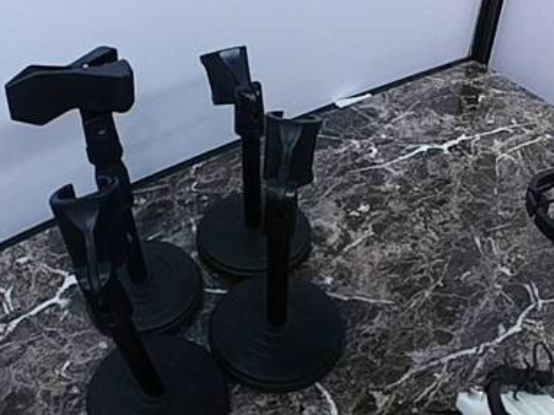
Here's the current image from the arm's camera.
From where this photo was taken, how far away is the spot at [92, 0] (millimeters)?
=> approximately 425 millimeters
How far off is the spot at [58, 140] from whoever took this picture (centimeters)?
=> approximately 48.5 centimeters
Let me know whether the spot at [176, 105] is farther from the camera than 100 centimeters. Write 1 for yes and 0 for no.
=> 0
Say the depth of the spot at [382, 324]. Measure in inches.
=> approximately 16.5 inches
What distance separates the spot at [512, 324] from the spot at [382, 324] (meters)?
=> approximately 0.127 meters
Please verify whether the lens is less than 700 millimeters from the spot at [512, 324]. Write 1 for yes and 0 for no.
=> 1
